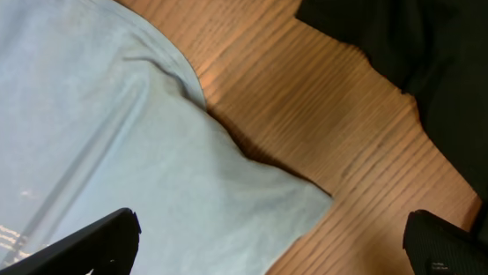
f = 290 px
What is the current distance between the fingertips and the black cloth located at <448, 22>?
22.3 cm.

